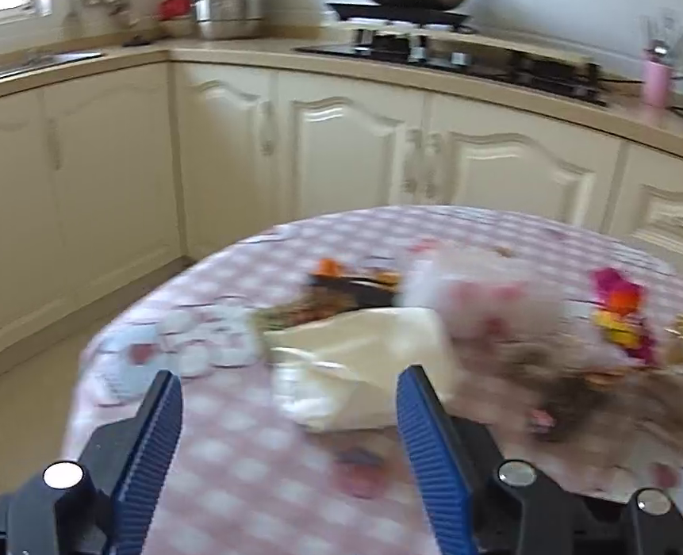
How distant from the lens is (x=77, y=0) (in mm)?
1424

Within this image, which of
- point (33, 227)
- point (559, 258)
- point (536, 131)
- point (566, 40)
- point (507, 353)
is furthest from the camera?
point (566, 40)

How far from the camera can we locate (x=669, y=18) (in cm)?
98.7

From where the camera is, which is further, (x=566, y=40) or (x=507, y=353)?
(x=566, y=40)

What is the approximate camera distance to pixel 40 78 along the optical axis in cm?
96.4

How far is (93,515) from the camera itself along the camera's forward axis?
0.221ft

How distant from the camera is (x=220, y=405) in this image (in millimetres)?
263

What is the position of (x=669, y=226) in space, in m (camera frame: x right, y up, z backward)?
(0.625, 0.087, -0.769)

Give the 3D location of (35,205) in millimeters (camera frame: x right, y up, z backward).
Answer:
(-792, 183, -1083)

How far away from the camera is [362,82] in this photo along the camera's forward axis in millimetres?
1007

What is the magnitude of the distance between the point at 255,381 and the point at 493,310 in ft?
0.494

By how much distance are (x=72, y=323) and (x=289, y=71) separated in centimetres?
96.5

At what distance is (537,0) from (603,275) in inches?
49.26

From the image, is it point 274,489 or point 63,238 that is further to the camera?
point 63,238

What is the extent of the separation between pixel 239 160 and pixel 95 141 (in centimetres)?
41.0

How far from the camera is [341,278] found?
0.328 meters

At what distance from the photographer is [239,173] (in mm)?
1338

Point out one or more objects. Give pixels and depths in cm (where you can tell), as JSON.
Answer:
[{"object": "crumpled cream bag", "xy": [354, 369]}, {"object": "pale pink plastic wad", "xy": [489, 298], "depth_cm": 28.6}]
